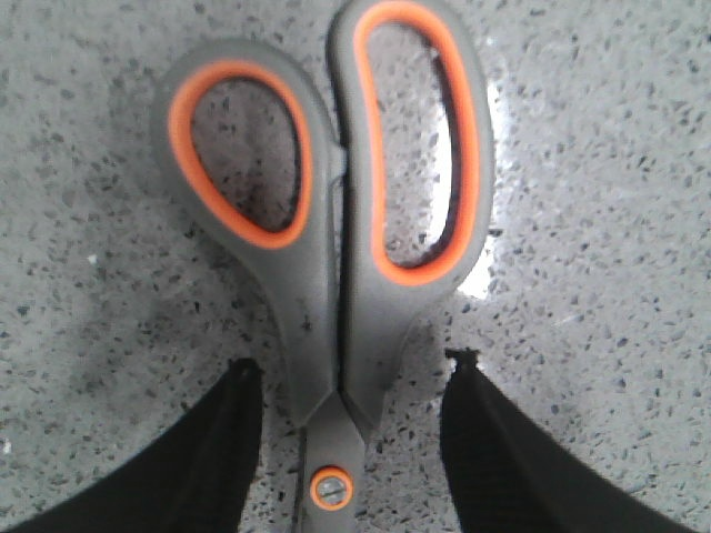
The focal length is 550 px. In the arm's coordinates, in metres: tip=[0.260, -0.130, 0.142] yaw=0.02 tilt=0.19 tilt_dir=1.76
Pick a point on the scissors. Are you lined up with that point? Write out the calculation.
Scissors: pixel (309, 283)
Spot straight below the gripper: (355, 371)
Gap right in the image: about -0.012 m
Gap up in the image: about 0.020 m
Image right, in the arm's axes = (cos(yaw), sin(yaw)) = (cos(0.02), sin(0.02)) = (1.000, 0.020)
Image up, in the arm's axes = (-sin(yaw), cos(yaw)) = (-0.020, 1.000)
Move = gap right * image right + gap up * image up = -0.012 * (1.000, 0.020) + 0.020 * (-0.020, 1.000) = (-0.012, 0.020) m
Target = tip + move = (0.260, -0.130) + (-0.012, 0.020) = (0.248, -0.110) m
Length of the move = sqrt((-0.012)^2 + 0.020^2) = 0.023 m
Lined up (within 0.02 m)? 0.023 >= 0.02, so no
